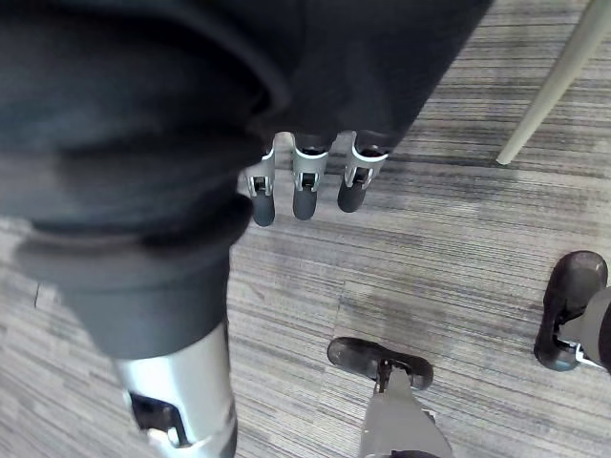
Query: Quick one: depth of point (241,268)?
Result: 67.9 centimetres
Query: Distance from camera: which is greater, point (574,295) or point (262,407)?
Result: point (262,407)
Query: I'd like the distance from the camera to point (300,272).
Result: 62.1 centimetres
